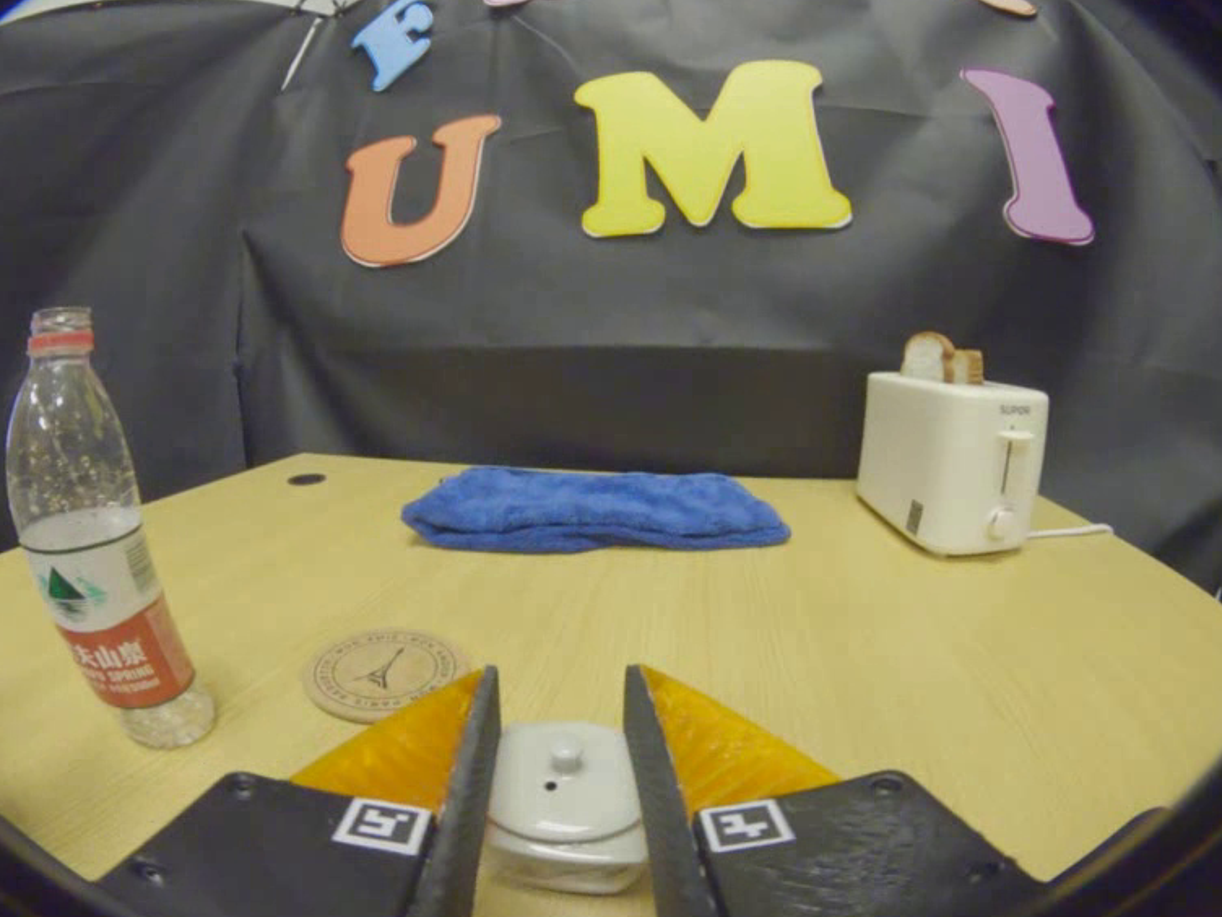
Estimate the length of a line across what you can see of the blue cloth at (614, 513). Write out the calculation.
Real span ≈ 36.5 cm
Edges: (405, 507), (782, 518)
Span in pixels = √((782 - 405)² + (518 - 507)²) = 377 px
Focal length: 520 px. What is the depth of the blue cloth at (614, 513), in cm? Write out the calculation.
Depth = focal length × real span / span in pixels = 520 × 36.5 / 377 = 50.3 cm
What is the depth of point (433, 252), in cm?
76.4
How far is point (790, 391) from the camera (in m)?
0.61
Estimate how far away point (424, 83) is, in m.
0.76
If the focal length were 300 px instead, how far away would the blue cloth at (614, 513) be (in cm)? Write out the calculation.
Depth = focal length × real span / span in pixels = 300 × 36.5 / 377 = 29.0 cm
